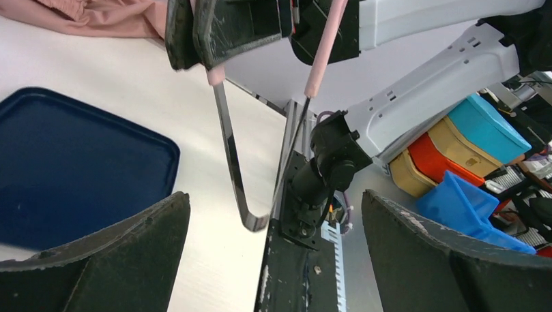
How far away from the viewer does the point at (33, 166) sit? Measure in mm. Return JSON.
=> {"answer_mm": 289}
What's the depth of the point at (91, 13) in this frame? Measure in mm. Return JSON.
=> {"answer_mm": 464}
Could you estimate how far the dark blue lid @ (67, 172) is from the camera? Measure in mm. Return JSON.
=> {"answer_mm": 303}
Estimate the distance that separates the point at (114, 181) and the dark blue lid @ (67, 172). Measure in mm. Return JSON.
=> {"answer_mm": 44}
what is distance of the point at (227, 96) to the camera
Measure in mm. Return JSON.
=> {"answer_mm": 577}
Please tell me the depth of the point at (114, 181) as seen from the camera. Measure in mm. Return JSON.
=> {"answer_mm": 326}
Which object, the point at (447, 86) or the point at (37, 259), has more distance to the camera? Return JSON.
=> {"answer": "point at (447, 86)"}
